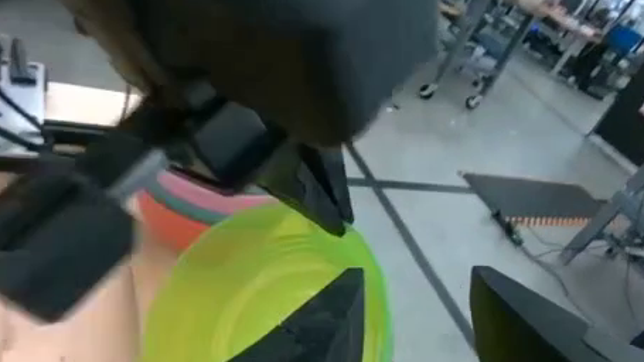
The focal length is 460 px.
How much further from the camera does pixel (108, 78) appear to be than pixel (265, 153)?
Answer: 6.8 feet
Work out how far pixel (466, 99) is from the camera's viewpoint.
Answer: 13.1 feet
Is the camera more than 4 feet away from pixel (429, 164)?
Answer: yes
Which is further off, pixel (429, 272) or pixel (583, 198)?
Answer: pixel (583, 198)
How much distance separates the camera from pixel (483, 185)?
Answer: 9.3 feet
